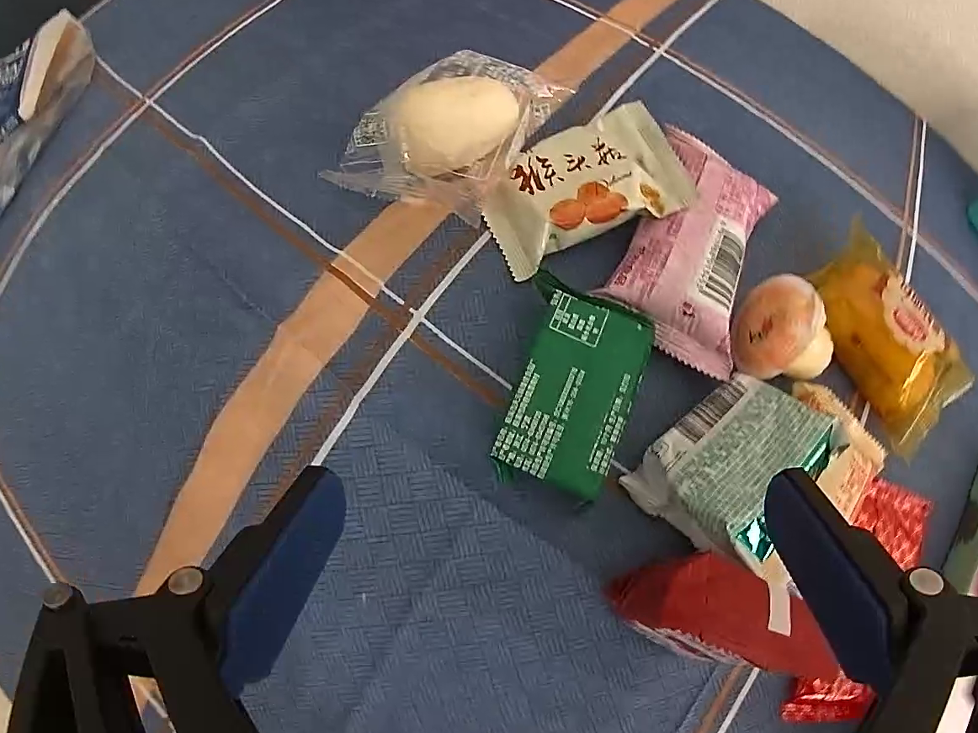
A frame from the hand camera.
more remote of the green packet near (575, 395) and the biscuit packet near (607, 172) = biscuit packet
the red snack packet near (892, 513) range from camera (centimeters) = 20.2
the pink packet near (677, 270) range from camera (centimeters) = 19.7
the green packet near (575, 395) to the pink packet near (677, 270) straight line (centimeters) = 6.4
